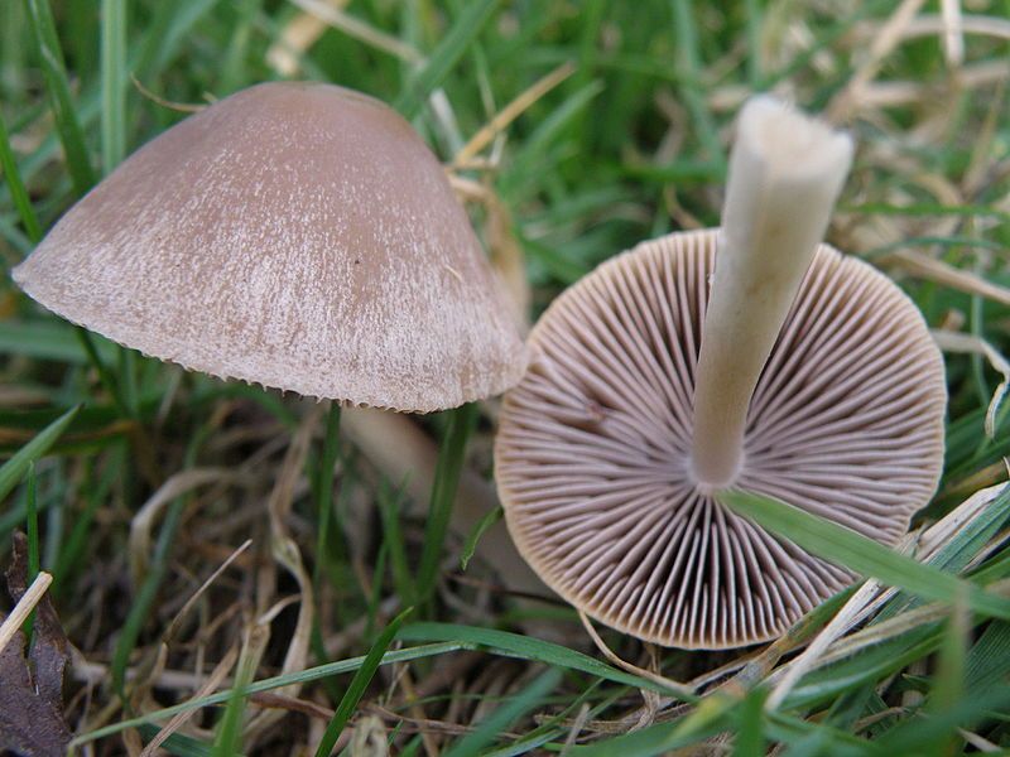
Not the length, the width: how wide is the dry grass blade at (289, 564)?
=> 0.3 cm
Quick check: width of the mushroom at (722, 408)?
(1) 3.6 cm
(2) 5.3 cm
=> 1
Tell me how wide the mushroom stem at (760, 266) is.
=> 0.6 cm
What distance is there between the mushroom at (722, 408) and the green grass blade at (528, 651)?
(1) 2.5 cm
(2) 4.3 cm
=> 1
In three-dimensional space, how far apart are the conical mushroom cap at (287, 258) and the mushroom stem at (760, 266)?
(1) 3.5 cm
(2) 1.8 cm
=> 1
